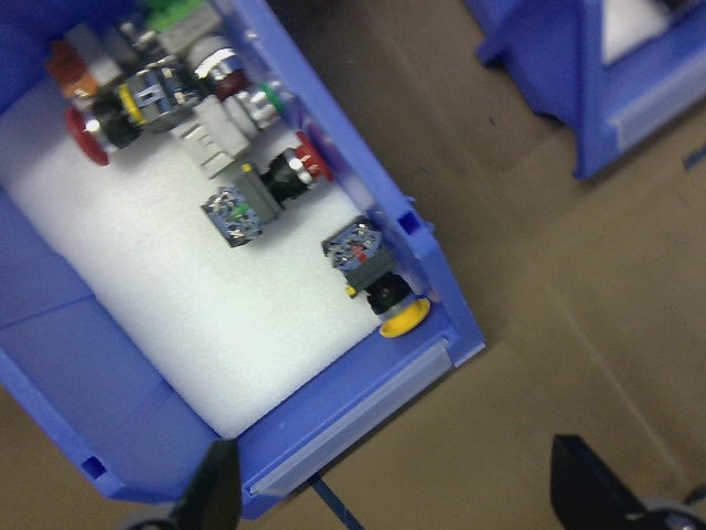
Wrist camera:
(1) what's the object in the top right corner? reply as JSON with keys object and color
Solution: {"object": "plastic storage bin", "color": "blue"}
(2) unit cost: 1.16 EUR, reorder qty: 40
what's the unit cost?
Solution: 1.16 EUR
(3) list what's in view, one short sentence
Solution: Two blue plastic bins, several push-button switches on white foam, a brown surface and dark gripper fingers at the bottom edge.
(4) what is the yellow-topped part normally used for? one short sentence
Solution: It's pressed by hand to switch an electrical control circuit.
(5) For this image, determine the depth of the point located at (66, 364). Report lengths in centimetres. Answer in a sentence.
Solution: The point located at (66, 364) lies at roughly 27.7 cm from the camera.
